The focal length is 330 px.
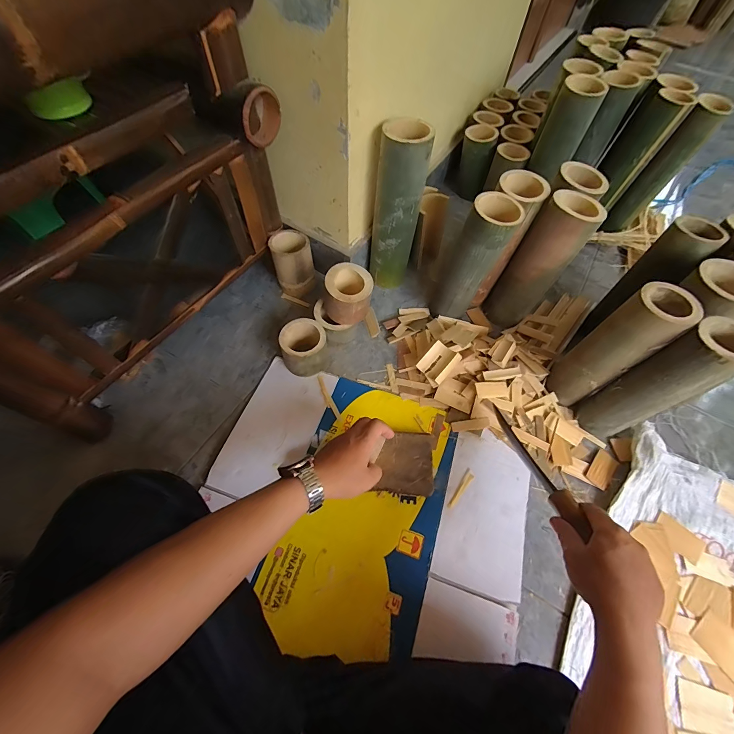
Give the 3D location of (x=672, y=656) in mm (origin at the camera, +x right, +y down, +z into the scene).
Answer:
(445, 423, 484)

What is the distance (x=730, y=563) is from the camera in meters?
0.556

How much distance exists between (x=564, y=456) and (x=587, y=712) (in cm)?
39.5

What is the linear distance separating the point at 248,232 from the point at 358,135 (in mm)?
275

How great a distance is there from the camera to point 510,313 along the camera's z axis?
730 mm

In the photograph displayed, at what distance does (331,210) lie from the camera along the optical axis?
2.234 ft

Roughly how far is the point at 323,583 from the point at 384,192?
0.680m

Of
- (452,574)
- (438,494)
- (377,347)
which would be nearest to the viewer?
(452,574)

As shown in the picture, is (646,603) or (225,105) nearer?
(646,603)

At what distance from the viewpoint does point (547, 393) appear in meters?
0.667

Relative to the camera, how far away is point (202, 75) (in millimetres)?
494

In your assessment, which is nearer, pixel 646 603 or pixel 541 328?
pixel 646 603

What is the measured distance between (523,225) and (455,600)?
0.640m

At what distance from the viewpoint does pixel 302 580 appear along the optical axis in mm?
511

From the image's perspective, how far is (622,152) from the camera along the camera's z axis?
2.578ft

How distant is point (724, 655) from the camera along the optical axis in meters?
0.489

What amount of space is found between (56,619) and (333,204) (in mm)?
681

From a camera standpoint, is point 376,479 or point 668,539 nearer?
point 376,479

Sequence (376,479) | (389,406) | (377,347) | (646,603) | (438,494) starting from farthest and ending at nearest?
(377,347) → (389,406) → (438,494) → (376,479) → (646,603)

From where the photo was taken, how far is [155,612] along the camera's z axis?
281mm

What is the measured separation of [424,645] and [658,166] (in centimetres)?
110.2

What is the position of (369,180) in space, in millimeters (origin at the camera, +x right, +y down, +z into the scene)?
(4, -368, 657)

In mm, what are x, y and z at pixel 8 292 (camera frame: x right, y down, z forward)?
(-429, -88, 396)
